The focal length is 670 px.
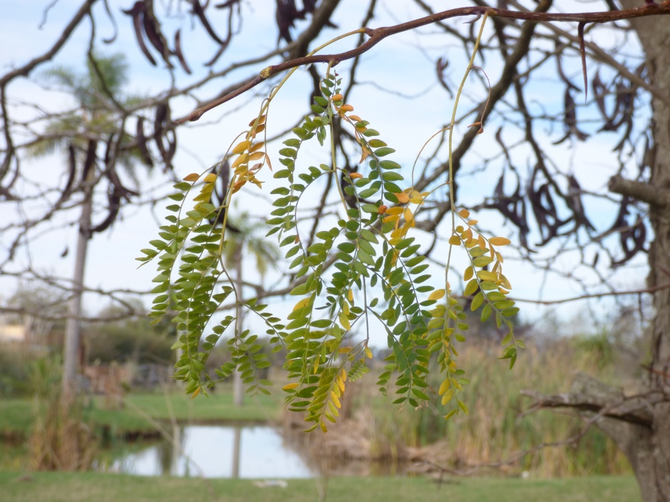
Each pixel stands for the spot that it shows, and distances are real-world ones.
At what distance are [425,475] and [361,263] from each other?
7.77m

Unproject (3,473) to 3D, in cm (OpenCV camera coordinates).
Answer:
(-318, 213, 639)

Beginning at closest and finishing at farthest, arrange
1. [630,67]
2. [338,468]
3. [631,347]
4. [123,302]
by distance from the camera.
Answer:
[123,302], [630,67], [338,468], [631,347]

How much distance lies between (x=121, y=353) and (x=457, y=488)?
2101cm

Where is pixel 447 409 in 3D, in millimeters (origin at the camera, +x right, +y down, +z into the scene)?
(1120, 1572, 6629)

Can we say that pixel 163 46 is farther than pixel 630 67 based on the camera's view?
No

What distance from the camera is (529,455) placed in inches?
302

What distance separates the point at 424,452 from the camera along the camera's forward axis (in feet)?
26.8

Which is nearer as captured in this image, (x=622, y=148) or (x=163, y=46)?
(x=163, y=46)

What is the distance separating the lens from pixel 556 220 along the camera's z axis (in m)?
2.75

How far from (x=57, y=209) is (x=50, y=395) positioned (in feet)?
20.6

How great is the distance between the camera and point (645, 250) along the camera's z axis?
274cm

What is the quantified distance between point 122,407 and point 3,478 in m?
8.96

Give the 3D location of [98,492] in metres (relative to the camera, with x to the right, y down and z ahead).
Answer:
(-1.92, 1.97, 5.45)

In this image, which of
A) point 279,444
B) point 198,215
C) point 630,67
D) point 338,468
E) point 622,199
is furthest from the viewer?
point 279,444

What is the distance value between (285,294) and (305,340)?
182 cm

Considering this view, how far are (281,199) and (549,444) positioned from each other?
1516 millimetres

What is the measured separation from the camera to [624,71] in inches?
74.2

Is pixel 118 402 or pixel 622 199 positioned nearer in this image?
pixel 622 199

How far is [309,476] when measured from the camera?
7.62 metres

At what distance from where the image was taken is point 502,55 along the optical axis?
2961 mm

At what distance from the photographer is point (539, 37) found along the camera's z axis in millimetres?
2951

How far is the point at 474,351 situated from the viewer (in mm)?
9203
